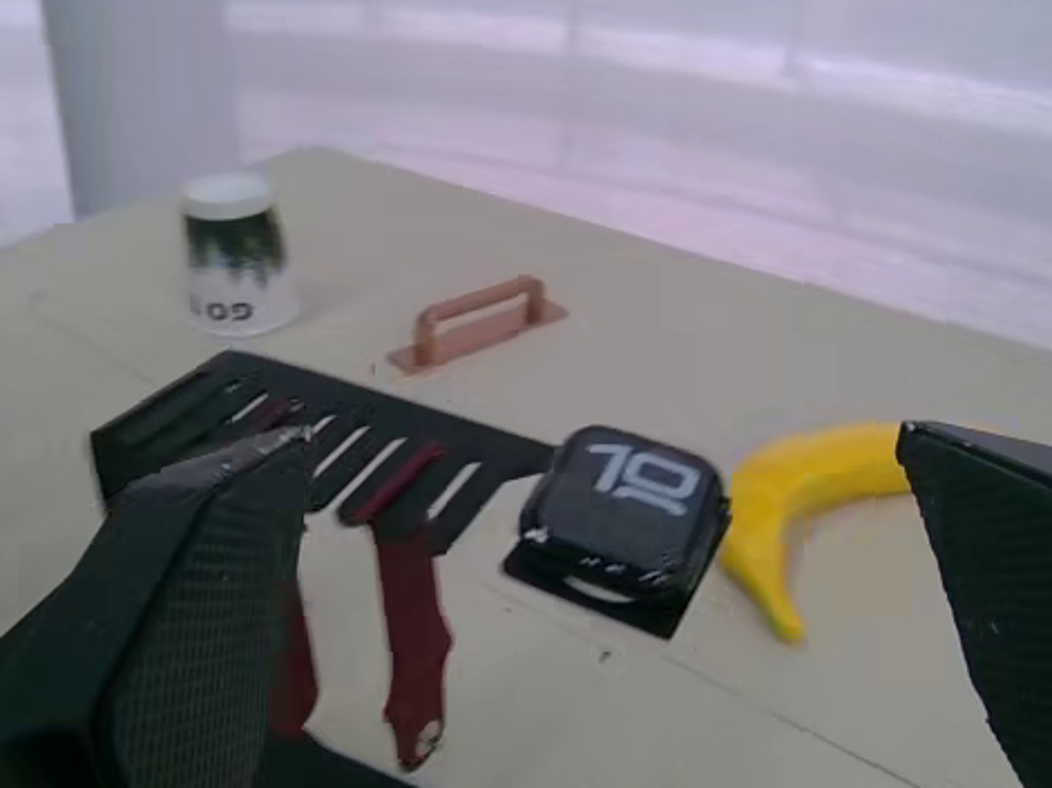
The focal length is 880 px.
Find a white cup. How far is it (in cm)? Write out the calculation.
Position in the image: (237, 264)
Edge pixels: (218, 175), (251, 337)
Size in the image = sqrt((251 - 218)^2 + (337 - 175)^2) = 165 px
True size: about 11.0 cm
Distance from the camera = focal length * true size / size in the image = 880 * 11.0 / 165 = 58.7 cm
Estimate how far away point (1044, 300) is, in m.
0.72
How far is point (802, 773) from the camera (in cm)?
31.5
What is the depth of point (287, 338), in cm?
58.5
